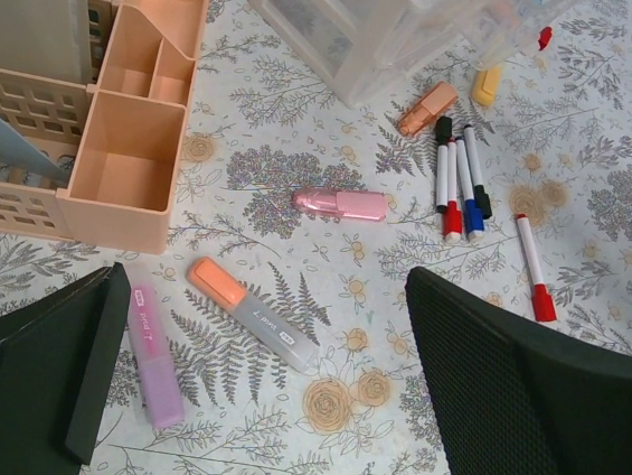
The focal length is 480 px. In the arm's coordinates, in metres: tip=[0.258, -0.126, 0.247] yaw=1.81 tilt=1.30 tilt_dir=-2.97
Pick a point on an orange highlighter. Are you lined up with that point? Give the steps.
Orange highlighter: pixel (284, 340)
Where the gripper would land if lowered vertically: (197, 361)
Gap right in the picture ~ 0.063 m
Gap up in the picture ~ 0.015 m
Picture right, in the arm's axes = (cos(yaw), sin(yaw)) = (cos(1.81), sin(1.81)) = (-0.237, 0.972)
Picture up, in the arm's axes = (-sin(yaw), cos(yaw)) = (-0.972, -0.237)
Move = gap right * picture right + gap up * picture up = 0.063 * (-0.237, 0.972) + 0.015 * (-0.972, -0.237) = (-0.030, 0.058) m
New position = tip + move = (0.258, -0.126) + (-0.030, 0.058) = (0.228, -0.068) m
Length of the move = sqrt((-0.030)**2 + 0.058**2) = 0.065 m
Lined up (within 0.02 m)? 0.065 >= 0.02, so no
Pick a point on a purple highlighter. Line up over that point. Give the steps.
Purple highlighter: pixel (145, 328)
Where the gripper would land if lowered vertically: (197, 361)
Gap right in the picture ~ -0.040 m
Gap up in the picture ~ 0.019 m
Picture right, in the arm's axes = (cos(yaw), sin(yaw)) = (cos(1.81), sin(1.81)) = (-0.237, 0.972)
Picture up, in the arm's axes = (-sin(yaw), cos(yaw)) = (-0.972, -0.237)
Move = gap right * picture right + gap up * picture up = -0.040 * (-0.237, 0.972) + 0.019 * (-0.972, -0.237) = (-0.009, -0.043) m
New position = tip + move = (0.258, -0.126) + (-0.009, -0.043) = (0.249, -0.169) m
Length of the move = sqrt((-0.009)**2 + (-0.043)**2) = 0.044 m
Already lined up (within 0.02 m)? 0.044 >= 0.02, so no
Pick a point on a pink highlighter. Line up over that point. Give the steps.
Pink highlighter: pixel (354, 205)
Where the gripper would land if lowered vertically: (197, 361)
Gap right in the picture ~ 0.128 m
Gap up in the picture ~ 0.133 m
Picture right, in the arm's axes = (cos(yaw), sin(yaw)) = (cos(1.81), sin(1.81)) = (-0.237, 0.972)
Picture up, in the arm's axes = (-sin(yaw), cos(yaw)) = (-0.972, -0.237)
Move = gap right * picture right + gap up * picture up = 0.128 * (-0.237, 0.972) + 0.133 * (-0.972, -0.237) = (-0.160, 0.093) m
New position = tip + move = (0.258, -0.126) + (-0.160, 0.093) = (0.098, -0.033) m
Length of the move = sqrt((-0.160)**2 + 0.093**2) = 0.185 m
Already lined up (within 0.02 m)? 0.185 >= 0.02, so no
